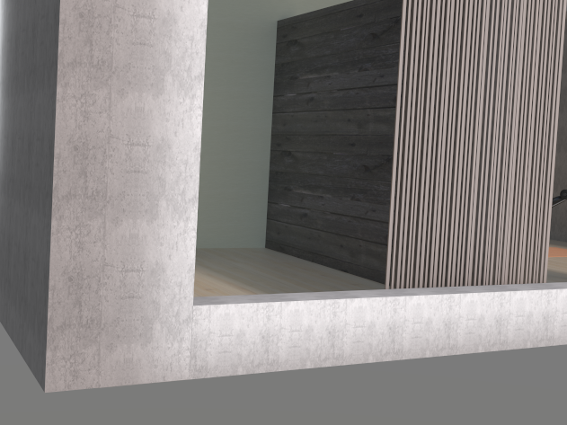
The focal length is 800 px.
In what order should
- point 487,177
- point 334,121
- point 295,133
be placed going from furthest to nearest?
point 295,133 > point 334,121 > point 487,177

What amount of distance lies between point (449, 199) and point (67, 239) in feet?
6.56

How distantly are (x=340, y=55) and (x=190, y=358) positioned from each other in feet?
12.1

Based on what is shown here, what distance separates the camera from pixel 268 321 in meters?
3.50

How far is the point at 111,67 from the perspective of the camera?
3.10m

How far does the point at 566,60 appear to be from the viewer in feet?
32.2

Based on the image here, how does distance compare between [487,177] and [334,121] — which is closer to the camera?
[487,177]

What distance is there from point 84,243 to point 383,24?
3.46 metres

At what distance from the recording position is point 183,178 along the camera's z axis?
10.7 ft

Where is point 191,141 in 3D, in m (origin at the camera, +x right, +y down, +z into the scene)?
(-0.37, -0.29, 3.27)

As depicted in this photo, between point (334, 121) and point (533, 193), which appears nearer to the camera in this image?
point (533, 193)

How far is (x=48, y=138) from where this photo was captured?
3.13 metres

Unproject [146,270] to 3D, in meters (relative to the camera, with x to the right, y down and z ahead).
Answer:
(-0.55, 0.23, 3.23)

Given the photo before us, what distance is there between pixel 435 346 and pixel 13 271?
2064 mm

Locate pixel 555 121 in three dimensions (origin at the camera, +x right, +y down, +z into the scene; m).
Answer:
(1.54, -0.51, 4.43)

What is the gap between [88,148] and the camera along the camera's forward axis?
3.09 meters

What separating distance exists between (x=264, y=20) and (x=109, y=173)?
4.61m

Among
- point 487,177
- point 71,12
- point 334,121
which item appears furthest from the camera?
point 334,121

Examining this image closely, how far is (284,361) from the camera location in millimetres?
3556

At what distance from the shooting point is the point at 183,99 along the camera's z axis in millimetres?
3234

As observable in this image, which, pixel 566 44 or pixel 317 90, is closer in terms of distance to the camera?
pixel 317 90

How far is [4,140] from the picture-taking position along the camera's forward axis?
167 inches

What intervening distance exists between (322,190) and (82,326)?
146 inches
